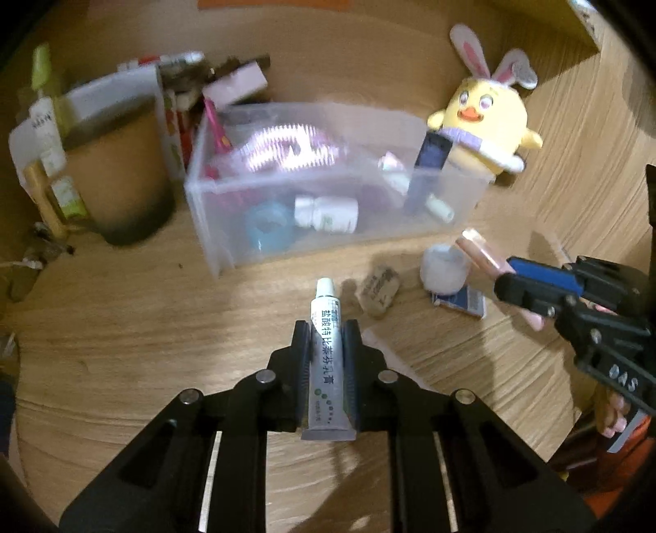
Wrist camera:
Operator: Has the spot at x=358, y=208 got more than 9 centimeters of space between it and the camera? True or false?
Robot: true
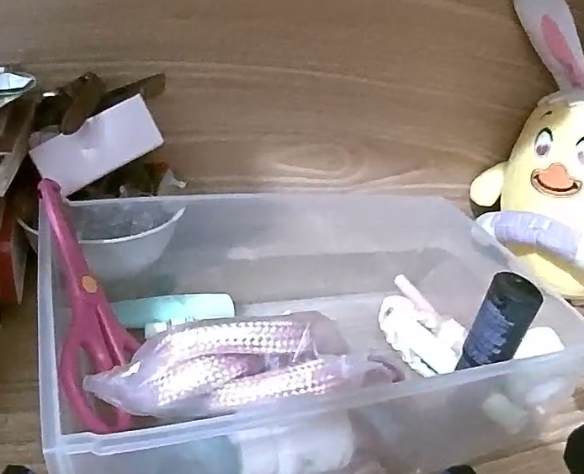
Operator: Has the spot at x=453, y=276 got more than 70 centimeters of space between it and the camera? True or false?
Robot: false
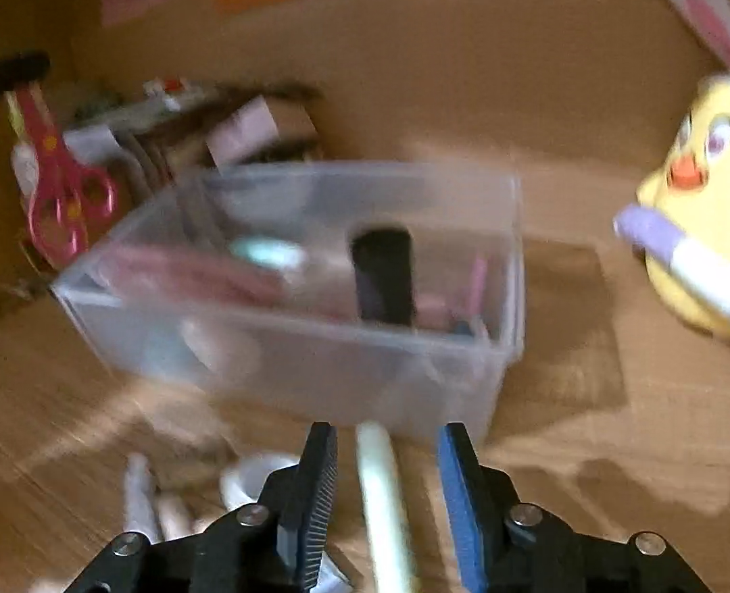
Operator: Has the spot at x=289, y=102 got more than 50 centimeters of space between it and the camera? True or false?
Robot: false
